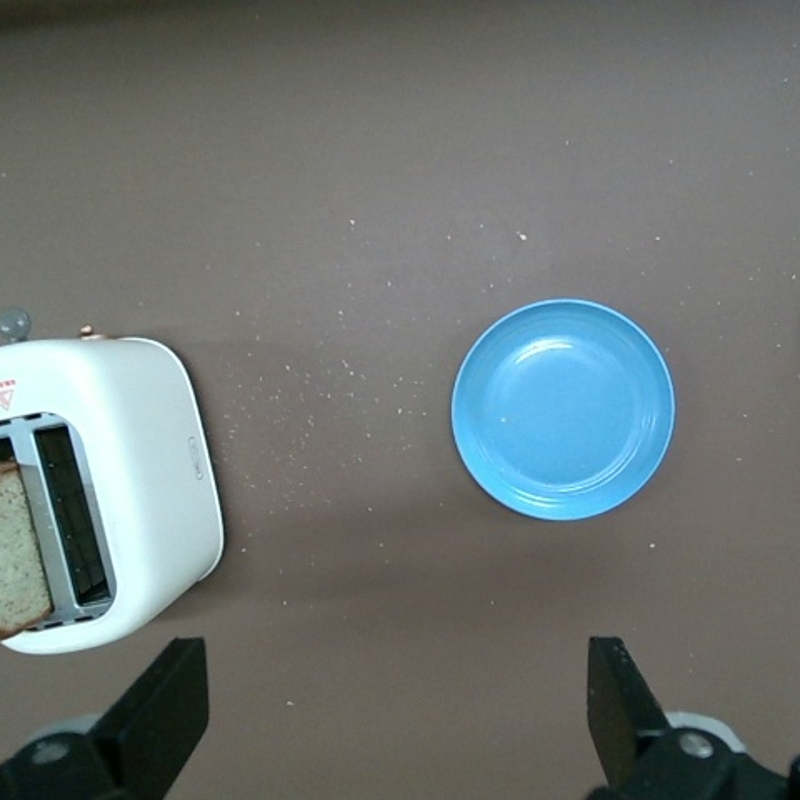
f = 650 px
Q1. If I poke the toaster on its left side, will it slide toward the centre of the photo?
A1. Yes.

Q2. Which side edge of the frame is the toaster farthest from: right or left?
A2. Right.

